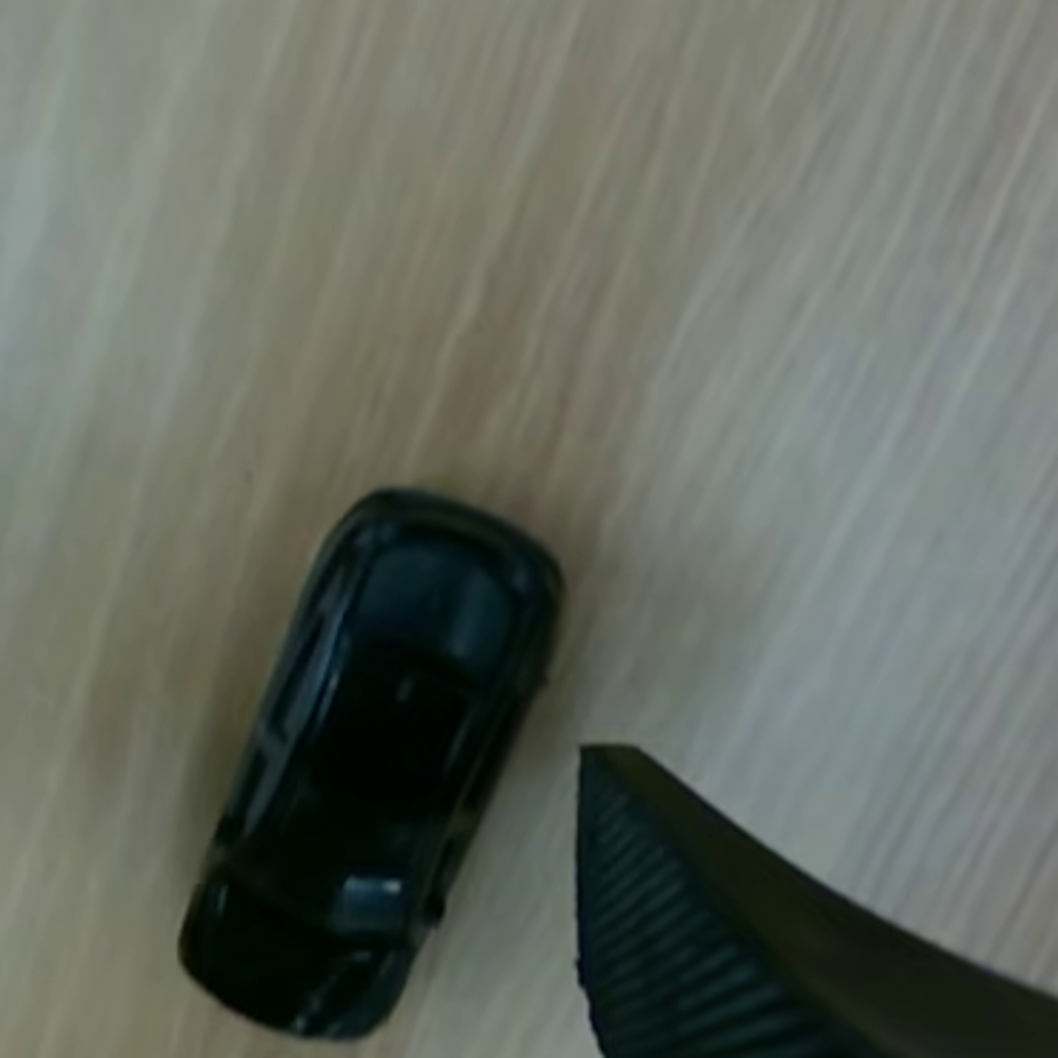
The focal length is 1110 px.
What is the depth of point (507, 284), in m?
0.127
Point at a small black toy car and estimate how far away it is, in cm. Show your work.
Location: (410, 670)
Opposite edges: (257, 722), (480, 811)
Span in the image = √((480 − 257)² + (811 − 722)²) = 240 px
Actual span ≈ 2.7 cm
Depth = focal length × actual span ÷ span in the image = 1110 × 2.7 ÷ 240 = 12.5 cm
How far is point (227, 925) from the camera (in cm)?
13.1
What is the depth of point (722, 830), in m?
0.092
